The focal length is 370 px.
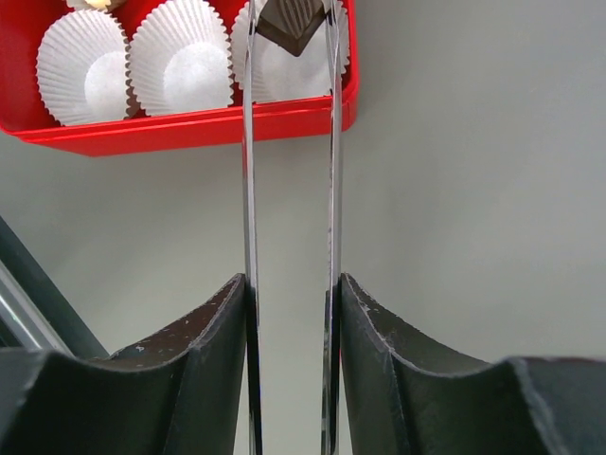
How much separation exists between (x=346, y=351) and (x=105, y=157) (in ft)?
0.756

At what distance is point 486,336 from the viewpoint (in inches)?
9.18

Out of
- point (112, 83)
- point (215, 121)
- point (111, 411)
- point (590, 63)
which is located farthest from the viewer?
point (112, 83)

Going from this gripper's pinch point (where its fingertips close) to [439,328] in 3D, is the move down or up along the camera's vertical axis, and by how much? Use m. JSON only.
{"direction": "down", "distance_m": 0.042}

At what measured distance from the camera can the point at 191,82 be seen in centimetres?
24.5

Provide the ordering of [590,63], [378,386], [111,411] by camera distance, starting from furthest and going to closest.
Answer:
[590,63] → [378,386] → [111,411]

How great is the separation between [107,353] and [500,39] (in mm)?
340

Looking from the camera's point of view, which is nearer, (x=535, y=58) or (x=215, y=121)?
(x=215, y=121)

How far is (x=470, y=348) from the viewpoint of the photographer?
0.770 feet

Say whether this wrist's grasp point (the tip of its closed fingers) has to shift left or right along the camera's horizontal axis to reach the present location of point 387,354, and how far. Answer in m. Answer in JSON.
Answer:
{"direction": "right", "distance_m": 0.020}

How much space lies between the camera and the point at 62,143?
0.712 feet

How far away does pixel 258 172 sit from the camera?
248mm

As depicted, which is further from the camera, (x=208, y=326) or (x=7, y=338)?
(x=7, y=338)

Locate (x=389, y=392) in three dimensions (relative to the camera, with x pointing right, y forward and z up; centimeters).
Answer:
(1.5, 6.4, -2.8)

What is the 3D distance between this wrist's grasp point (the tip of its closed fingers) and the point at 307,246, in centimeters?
9.8

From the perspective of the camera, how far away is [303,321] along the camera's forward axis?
0.248m

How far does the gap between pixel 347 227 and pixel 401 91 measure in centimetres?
9.3

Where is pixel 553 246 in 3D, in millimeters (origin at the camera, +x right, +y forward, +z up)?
(154, 226, -10)

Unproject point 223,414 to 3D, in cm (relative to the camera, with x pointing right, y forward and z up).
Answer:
(-2.0, 9.2, -4.6)

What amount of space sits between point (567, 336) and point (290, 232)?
185mm

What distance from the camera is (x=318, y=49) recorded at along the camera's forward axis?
234mm

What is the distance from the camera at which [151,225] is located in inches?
10.24

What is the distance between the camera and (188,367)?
0.208 feet

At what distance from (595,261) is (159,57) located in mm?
301

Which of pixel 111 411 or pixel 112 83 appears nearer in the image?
pixel 111 411

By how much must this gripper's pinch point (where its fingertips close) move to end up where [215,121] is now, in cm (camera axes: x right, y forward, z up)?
(-4.3, 4.8, 7.8)

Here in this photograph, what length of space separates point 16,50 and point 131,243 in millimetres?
132
